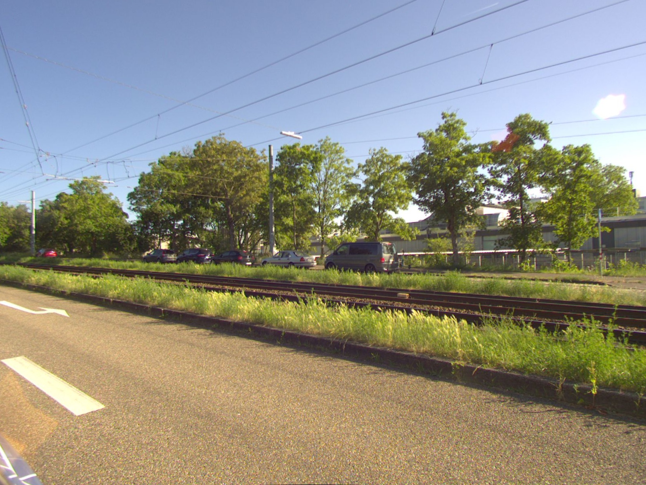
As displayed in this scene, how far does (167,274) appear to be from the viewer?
23386mm

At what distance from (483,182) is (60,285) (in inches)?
915

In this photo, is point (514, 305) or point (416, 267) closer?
point (514, 305)

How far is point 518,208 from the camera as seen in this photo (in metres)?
26.9

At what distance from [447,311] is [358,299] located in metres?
2.50

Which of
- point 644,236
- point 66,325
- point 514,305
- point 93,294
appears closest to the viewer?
point 66,325

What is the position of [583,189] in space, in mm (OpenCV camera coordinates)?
(15667, -3109, 24560)

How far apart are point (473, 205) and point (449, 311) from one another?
16.8 metres

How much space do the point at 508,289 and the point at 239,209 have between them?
116 feet

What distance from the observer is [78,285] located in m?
12.8

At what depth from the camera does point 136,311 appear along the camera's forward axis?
9.22 m

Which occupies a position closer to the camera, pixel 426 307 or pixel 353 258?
pixel 426 307

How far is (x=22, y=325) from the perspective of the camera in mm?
7866

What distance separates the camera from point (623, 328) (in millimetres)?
7266

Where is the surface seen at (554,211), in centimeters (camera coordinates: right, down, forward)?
(1545, -198, 2729)

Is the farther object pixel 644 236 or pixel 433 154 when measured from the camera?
pixel 644 236

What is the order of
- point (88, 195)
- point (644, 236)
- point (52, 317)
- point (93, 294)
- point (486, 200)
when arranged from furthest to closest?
point (88, 195), point (644, 236), point (486, 200), point (93, 294), point (52, 317)

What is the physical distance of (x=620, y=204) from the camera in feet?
255

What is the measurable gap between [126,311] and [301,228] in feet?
113

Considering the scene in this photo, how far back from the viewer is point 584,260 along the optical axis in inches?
1799

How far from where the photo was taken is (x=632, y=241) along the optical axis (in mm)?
39028

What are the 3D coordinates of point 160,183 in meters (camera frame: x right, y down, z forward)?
(-19.04, -6.68, 46.79)

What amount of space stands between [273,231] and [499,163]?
20453 mm
